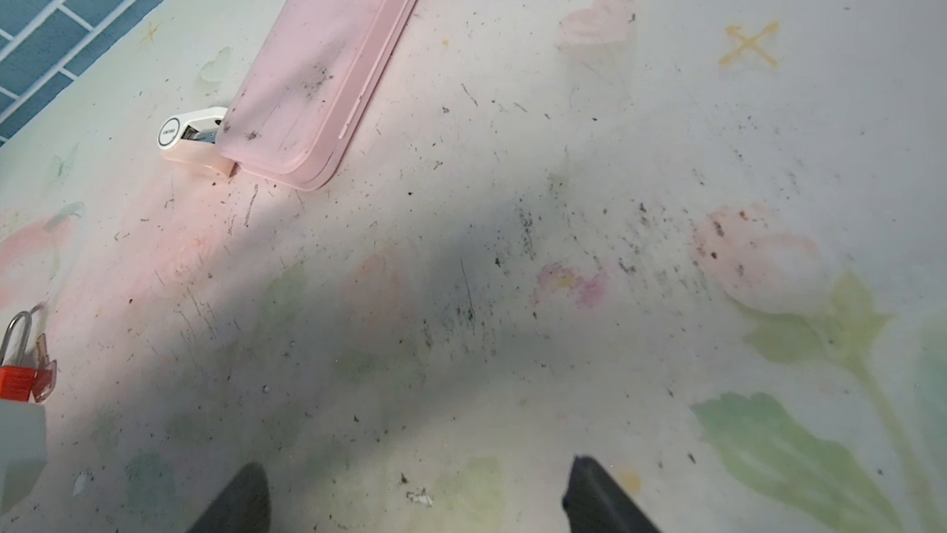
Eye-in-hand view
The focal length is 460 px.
The red padlock lies ahead of the gripper tips, along the gripper axis, by 0.182m.
From the hand's current position, the red padlock is to the left.
